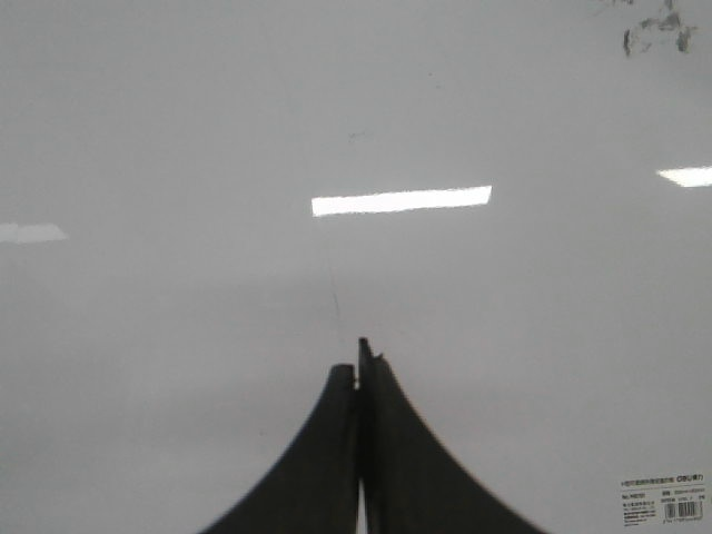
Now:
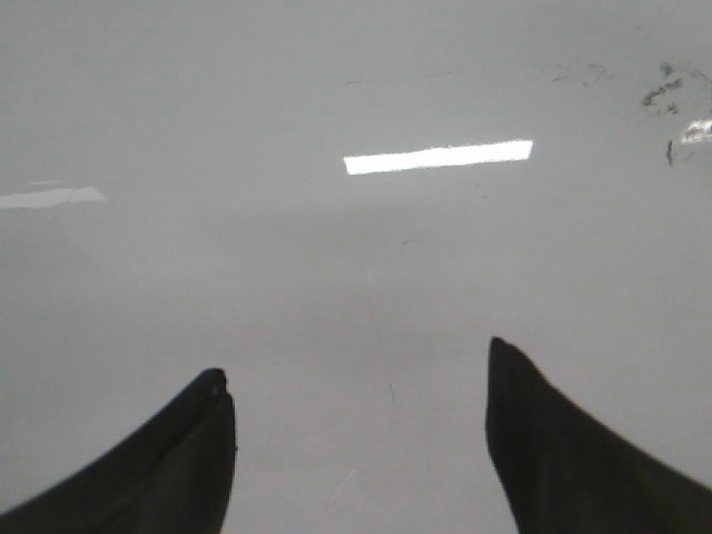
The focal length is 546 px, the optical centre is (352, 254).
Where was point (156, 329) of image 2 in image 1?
[69, 232]
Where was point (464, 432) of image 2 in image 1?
[417, 348]
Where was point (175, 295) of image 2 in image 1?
[93, 193]
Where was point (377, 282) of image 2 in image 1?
[322, 178]
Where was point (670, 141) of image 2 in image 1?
[626, 31]
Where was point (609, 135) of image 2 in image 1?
[565, 23]
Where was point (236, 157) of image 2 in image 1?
[168, 39]
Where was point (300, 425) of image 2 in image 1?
[233, 343]
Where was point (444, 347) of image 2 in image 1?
[395, 252]
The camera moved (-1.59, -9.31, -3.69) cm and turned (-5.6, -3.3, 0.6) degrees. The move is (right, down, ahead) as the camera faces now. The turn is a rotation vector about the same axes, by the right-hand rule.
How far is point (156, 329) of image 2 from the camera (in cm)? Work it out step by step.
In image 1: (69, 232)
Lens distortion: small
Corrected for the turn = (69, 232) rotated by (5.6, 3.3, -0.6) degrees = (105, 182)
Shift in y = 182 - 329 = -147 px
Pixels from centre = 182 - 254 = -72 px
Depth = (focal length * move down - pixels from centre * move ahead) / shift = (546 * (-9.31) - (-72) * (-3.69)) / (-147) = (-5083.26 - 265.68) / (-147) = -5348.94 / (-147) = 36.4 cm
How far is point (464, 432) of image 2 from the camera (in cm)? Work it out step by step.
In image 1: (417, 348)
Lens distortion: small
Corrected for the turn = (417, 348) rotated by (5.6, 3.3, -0.6) degrees = (449, 294)
Shift in y = 294 - 432 = -138 px
Pixels from centre = 294 - 254 = 40 px
Depth = (focal length * move down - pixels from centre * move ahead) / shift = (546 * (-9.31) - 40 * (-3.69)) / (-138) = (-5083.26 - (-147.6)) / (-138) = -4935.66 / (-138) = 35.8 cm
